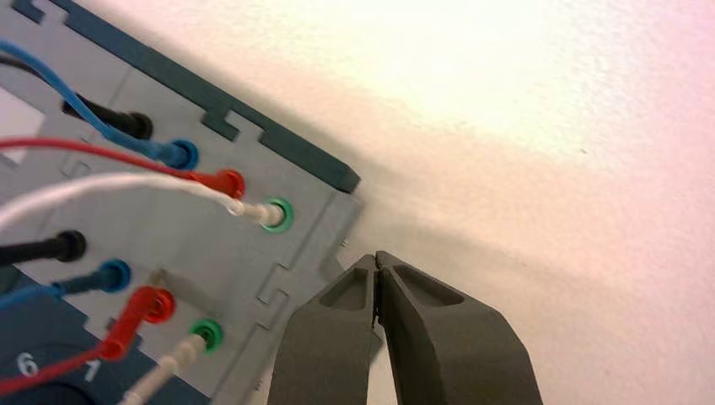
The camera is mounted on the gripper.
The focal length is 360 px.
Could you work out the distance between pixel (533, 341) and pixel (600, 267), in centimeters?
6.0 cm.
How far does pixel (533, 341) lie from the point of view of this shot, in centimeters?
21.6 cm.
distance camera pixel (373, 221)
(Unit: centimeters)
22.4 cm.
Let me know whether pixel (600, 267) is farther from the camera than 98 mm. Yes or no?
Yes.
